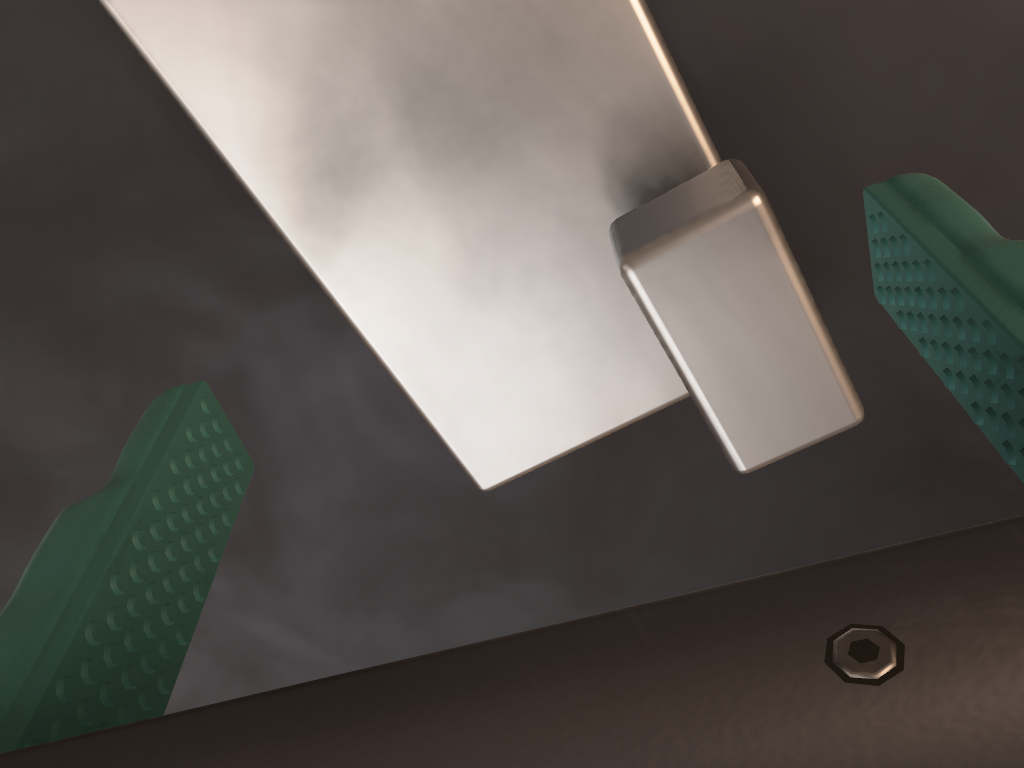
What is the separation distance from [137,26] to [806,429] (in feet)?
0.51

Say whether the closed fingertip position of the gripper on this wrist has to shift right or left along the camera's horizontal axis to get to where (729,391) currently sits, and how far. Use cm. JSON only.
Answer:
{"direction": "right", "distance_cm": 4.1}

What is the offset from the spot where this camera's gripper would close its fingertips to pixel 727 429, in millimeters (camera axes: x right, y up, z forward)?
(41, -17, 37)

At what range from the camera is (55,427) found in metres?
0.23

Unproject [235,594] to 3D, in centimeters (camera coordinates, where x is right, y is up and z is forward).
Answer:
(-7.9, -6.0, 26.1)

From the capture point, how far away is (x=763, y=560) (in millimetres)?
256

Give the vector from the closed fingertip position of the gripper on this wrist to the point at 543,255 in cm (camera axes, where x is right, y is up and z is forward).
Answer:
(0.3, 2.0, 4.7)

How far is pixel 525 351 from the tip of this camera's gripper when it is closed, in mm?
60

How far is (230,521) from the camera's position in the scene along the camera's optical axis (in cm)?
14.9

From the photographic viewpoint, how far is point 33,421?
8.98 inches

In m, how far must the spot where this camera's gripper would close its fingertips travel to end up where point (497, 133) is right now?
0.05

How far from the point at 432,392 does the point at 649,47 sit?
0.09 m

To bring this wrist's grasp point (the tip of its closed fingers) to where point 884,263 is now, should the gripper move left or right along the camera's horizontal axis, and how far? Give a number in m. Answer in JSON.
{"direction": "right", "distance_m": 0.053}

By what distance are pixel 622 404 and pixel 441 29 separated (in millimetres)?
95

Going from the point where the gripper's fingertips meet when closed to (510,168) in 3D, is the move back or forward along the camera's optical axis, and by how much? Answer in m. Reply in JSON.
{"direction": "forward", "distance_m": 0.036}

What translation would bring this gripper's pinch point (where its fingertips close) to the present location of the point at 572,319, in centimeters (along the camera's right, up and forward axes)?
(1.0, 0.7, 5.5)

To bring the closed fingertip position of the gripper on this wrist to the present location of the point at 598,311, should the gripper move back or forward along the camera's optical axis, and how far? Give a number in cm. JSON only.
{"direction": "forward", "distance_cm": 5.4}

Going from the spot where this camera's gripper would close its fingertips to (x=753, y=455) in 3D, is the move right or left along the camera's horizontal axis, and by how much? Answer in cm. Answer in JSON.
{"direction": "right", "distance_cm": 4.8}

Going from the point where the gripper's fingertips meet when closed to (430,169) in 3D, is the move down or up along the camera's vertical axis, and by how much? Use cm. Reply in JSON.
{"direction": "up", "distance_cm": 3.7}

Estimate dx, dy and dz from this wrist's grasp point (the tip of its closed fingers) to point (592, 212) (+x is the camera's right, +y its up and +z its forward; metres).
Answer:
(0.014, 0.029, 0.042)
